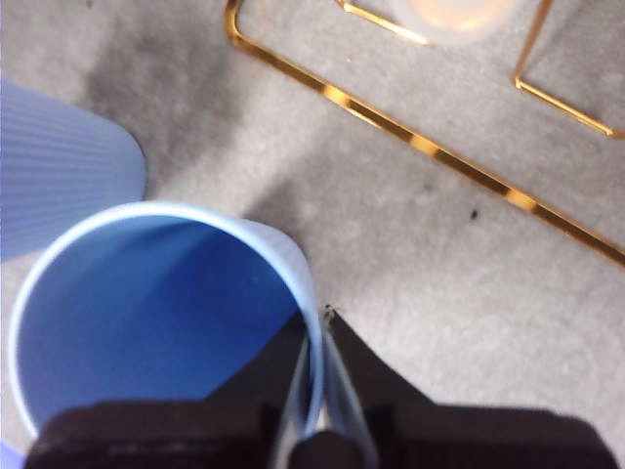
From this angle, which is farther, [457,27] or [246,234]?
[457,27]

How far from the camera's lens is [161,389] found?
15.3 cm

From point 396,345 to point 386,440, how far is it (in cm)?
15.3

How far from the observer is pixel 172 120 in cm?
22.0

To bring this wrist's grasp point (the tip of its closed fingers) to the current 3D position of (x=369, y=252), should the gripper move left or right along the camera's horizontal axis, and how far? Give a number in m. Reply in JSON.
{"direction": "right", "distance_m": 0.023}

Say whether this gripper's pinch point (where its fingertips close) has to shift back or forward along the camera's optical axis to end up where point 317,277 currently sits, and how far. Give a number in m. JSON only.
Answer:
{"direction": "forward", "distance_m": 0.081}

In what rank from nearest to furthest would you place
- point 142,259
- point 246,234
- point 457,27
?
point 246,234
point 142,259
point 457,27

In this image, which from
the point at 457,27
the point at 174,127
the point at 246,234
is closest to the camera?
the point at 246,234

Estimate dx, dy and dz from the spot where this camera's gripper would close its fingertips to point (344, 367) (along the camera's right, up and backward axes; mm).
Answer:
(5, -2, 41)

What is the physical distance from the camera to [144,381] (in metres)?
0.15

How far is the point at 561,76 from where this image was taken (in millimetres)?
183

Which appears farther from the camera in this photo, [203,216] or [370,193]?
[370,193]

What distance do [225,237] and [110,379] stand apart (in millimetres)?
89

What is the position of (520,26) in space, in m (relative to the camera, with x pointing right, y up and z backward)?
(0.083, 0.086, -0.184)

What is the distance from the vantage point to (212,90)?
0.21 meters

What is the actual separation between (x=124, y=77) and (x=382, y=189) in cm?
14.1

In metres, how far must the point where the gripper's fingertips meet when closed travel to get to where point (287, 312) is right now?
0.08

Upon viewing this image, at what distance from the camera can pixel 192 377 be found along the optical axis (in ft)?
0.55

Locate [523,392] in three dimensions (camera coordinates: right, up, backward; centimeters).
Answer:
(9.2, -7.2, -20.1)

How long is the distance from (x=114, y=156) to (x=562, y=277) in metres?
0.20

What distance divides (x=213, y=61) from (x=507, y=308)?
179 millimetres

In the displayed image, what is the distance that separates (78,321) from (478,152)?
166 mm

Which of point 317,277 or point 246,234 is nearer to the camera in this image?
point 246,234

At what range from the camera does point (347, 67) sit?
200 millimetres

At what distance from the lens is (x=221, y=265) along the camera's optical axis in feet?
0.70

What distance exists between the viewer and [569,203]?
188 mm

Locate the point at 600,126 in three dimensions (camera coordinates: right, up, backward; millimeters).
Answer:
(115, 44, -182)
